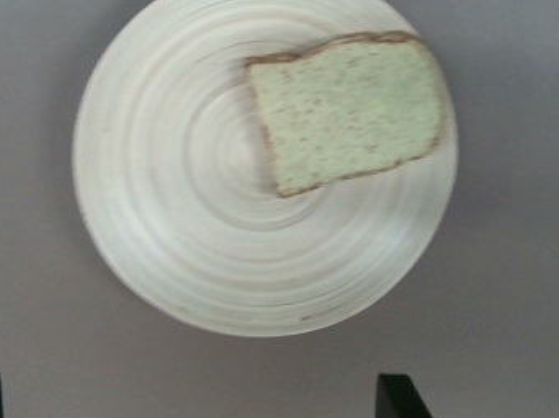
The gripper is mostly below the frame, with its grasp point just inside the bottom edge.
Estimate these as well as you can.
Let me know the depth of the plate at (x=192, y=214).
About 21.2 in
Is the plate at (x=192, y=214) within 0.48 in of the gripper's line of approach?
No
